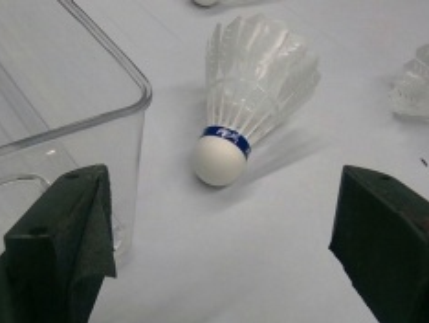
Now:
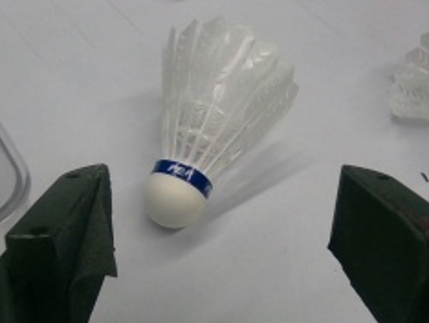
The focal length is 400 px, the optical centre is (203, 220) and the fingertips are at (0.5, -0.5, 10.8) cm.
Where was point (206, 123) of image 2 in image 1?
[248, 98]
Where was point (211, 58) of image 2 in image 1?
[253, 45]
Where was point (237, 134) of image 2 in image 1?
[272, 110]
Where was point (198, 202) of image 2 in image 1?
[241, 162]
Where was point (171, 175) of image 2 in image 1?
[219, 137]
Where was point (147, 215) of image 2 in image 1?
[195, 175]
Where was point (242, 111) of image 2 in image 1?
[277, 89]
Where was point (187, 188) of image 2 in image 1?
[233, 148]
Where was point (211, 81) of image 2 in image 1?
[253, 64]
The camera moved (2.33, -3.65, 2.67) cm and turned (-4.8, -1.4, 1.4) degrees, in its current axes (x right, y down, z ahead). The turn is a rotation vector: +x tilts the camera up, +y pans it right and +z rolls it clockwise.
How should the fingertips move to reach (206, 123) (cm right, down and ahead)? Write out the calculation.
In image 1: (248, 98)
Lens distortion: small
Without the rotation = (248, 98) rotated by (4.8, 1.4, -1.4) degrees = (256, 59)
Parallax in y = 59 - 123 = -64 px
Pixels from centre = 59 - 220 = -161 px
Depth = (focal length * move down - pixels from centre * move ahead) / parallax = (400 * (-3.65) - (-161) * 2.67) / (-64) = (-1460 - (-429.87)) / (-64) = -1030.13 / (-64) = 16.1 cm
Right of the camera = (x - centre x) * depth / focal length = (206 - 203) * 16.1 / 400 = 0.1 cm
Down from the camera = (y - centre y) * depth / focal length = (123 - 220) * 16.1 / 400 = -3.9 cm
From the fingertips = (right, down, depth) - fingertips = (0.1, -3.9, 16.1) - (0.5, -0.5, 10.8) = (-0.4, -3.4, 5.3) cm
Would the fingertips close on that exact spot? no
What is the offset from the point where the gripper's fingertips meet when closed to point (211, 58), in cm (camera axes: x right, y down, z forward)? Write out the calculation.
In image 1: (253, 45)
Lens distortion: small
Without the rotation = (253, 45) rotated by (4.8, 1.4, -1.4) degrees = (260, 1)
Parallax in y = 1 - 58 = -57 px
Pixels from centre = 1 - 220 = -219 px
Depth = (focal length * move down - pixels from centre * move ahead) / parallax = (400 * (-3.65) - (-219) * 2.67) / (-57) = (-1460 - (-584.73)) / (-57) = -875.27 / (-57) = 15.4 cm
Right of the camera = (x - centre x) * depth / focal length = (211 - 203) * 15.4 / 400 = 0.3 cm
Down from the camera = (y - centre y) * depth / focal length = (58 - 220) * 15.4 / 400 = -6.2 cm
From the fingertips = (right, down, depth) - fingertips = (0.3, -6.2, 15.4) - (0.5, -0.5, 10.8) = (-0.2, -5.7, 4.6) cm
Would the fingertips close on that exact spot? no
